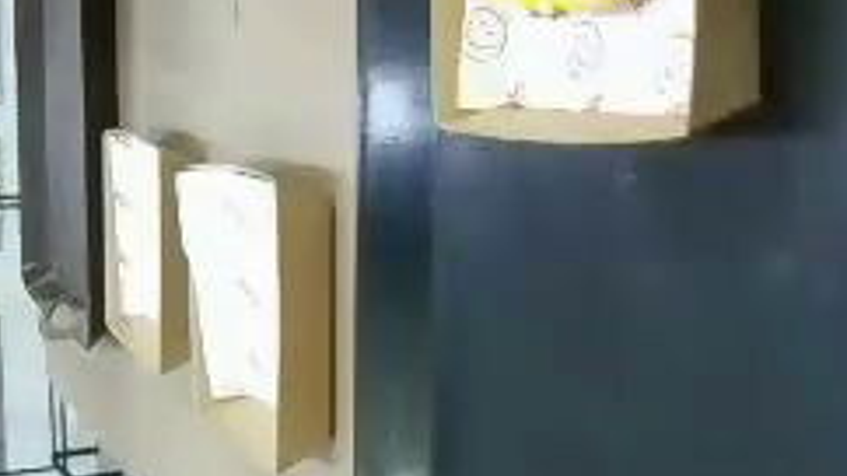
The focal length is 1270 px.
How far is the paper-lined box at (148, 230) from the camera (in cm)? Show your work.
Physical size ≈ 15.0 cm
Endpoints: (148, 141), (148, 369)
Apparent size = 369 - 141 = 228 px
Distance = focal length · physical size / apparent size = 1270 · 15.0 / 228 = 83.6 cm
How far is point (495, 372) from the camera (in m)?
0.460
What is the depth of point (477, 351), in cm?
47.4
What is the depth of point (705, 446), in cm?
35.3
